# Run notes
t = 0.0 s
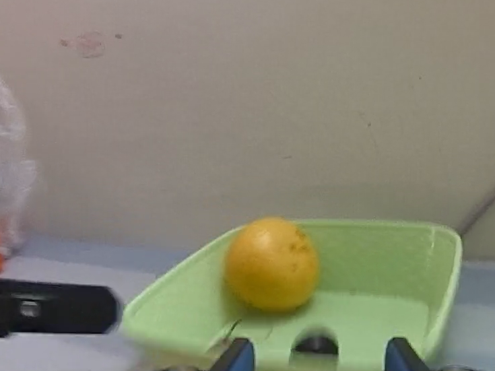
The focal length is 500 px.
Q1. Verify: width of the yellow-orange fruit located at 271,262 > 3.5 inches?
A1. No

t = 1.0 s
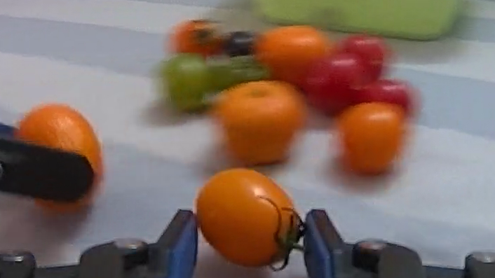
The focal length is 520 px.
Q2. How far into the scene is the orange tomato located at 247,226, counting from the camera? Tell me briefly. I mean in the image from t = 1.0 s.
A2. Roughly 5.5 inches.

